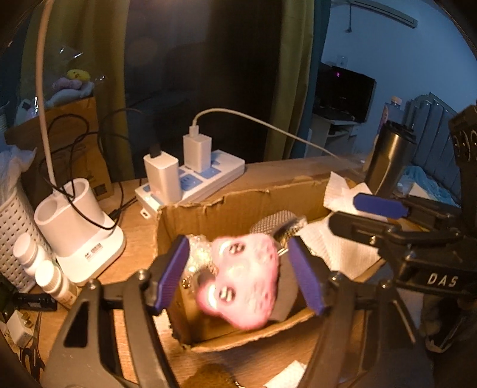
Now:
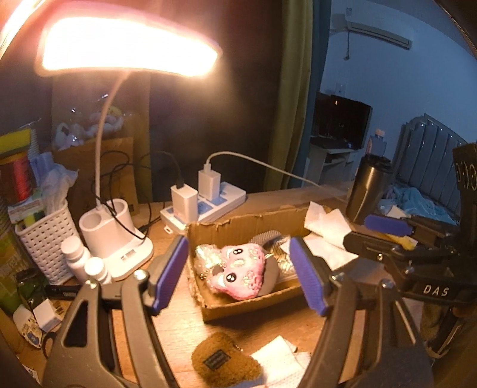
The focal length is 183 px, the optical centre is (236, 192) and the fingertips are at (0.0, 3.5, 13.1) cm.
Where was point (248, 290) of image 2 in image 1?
[255, 316]
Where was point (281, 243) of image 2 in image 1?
[297, 229]
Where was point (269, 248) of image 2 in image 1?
[281, 236]
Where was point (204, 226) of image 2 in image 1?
[186, 208]
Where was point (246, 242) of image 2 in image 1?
[249, 229]
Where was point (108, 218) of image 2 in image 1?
[64, 206]
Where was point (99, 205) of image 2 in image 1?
[54, 189]
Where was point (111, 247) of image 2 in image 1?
[73, 242]
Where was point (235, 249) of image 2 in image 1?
[233, 243]
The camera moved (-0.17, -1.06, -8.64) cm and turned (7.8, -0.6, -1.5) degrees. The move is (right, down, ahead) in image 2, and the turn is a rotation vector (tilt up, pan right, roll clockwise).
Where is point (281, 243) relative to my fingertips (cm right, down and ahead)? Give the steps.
In image 1: (297, 229)
Lens distortion: small
Corrected for the turn = (297, 229) rotated by (-7.8, 0.6, 1.5) degrees = (300, 258)
Shift in x = 300 - 281 = 19 px
Pixels from centre = 300 - 236 = 64 px
Depth = (focal length * move right - pixels from centre * move ahead) / shift = (183 * (-0.17) - 64 * (-8.64)) / 19 = (-31.11 - (-552.96)) / 19 = 521.85 / 19 = 27.5 cm
Right of the camera ≈ 7.1 cm
Down from the camera ≈ 7.9 cm
From the fingertips = (right, down, depth) - fingertips = (7.1, 7.9, 27.5) - (0.0, 3.5, 13.1) = (7.1, 4.4, 14.4) cm
Is that point where the fingertips would close? no
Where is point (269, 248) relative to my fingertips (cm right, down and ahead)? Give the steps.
In image 1: (281, 236)
Lens distortion: small
Corrected for the turn = (281, 236) rotated by (-7.8, 0.6, 1.5) degrees = (284, 265)
Shift in y = 265 - 248 = 17 px
Pixels from centre = 265 - 192 = 73 px
Depth = (focal length * move down - pixels from centre * move ahead) / shift = (183 * (-1.06) - 73 * (-8.64)) / 17 = (-193.98 - (-630.72)) / 17 = 436.74 / 17 = 25.7 cm
Right of the camera ≈ 4.8 cm
Down from the camera ≈ 8.1 cm
From the fingertips = (right, down, depth) - fingertips = (4.8, 8.1, 25.7) - (0.0, 3.5, 13.1) = (4.8, 4.6, 12.6) cm
Is that point where the fingertips would close? no
